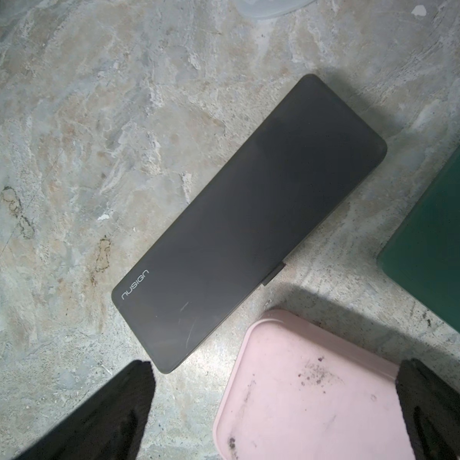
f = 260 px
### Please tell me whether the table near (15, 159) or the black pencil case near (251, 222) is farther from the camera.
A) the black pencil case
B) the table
B)

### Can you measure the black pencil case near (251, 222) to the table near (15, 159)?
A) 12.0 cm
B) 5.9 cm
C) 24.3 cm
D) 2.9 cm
C)

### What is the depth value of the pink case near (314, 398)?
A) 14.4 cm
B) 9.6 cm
A)

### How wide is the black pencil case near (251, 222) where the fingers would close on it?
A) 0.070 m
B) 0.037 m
A)

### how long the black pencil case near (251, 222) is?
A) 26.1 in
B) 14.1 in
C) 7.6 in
C)

